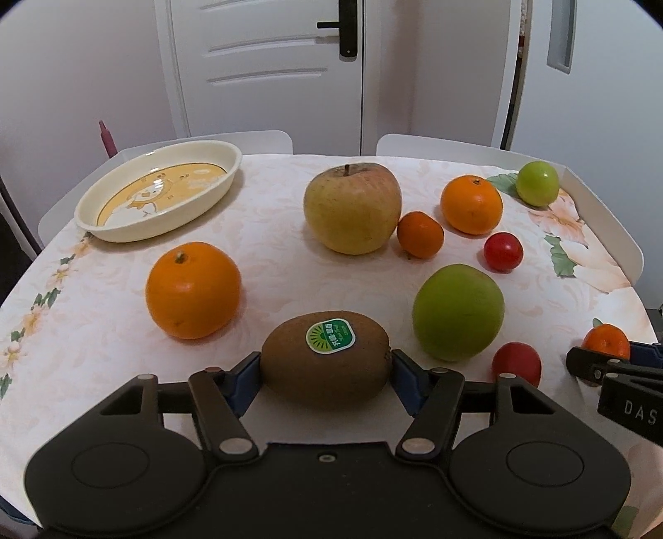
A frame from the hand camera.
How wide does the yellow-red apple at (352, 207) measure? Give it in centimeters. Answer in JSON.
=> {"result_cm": 6.8}
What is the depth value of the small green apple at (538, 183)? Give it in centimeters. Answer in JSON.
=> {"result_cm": 26.7}
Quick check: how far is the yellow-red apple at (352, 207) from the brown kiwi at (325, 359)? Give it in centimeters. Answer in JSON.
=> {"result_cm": 10.5}
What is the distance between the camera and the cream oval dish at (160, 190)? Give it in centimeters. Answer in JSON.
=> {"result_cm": 30.8}
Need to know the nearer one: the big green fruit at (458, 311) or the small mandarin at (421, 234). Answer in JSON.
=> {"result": "big green fruit"}
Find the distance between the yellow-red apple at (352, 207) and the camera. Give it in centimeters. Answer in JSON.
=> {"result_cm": 19.0}
